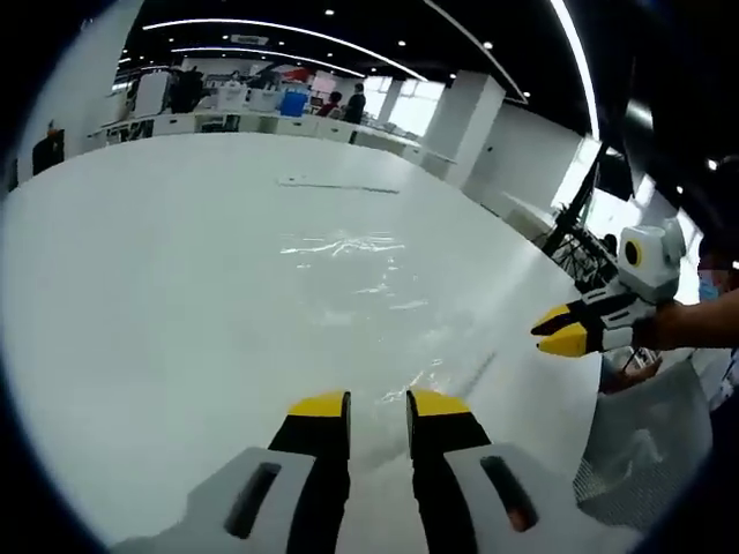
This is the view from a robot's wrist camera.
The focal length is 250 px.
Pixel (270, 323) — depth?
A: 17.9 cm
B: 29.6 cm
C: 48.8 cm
A
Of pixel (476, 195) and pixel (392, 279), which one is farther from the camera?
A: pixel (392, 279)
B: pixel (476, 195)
B
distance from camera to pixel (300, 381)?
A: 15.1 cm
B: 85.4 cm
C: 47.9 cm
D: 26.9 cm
A
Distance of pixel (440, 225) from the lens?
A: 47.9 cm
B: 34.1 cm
A
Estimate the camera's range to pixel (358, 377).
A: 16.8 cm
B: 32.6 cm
A
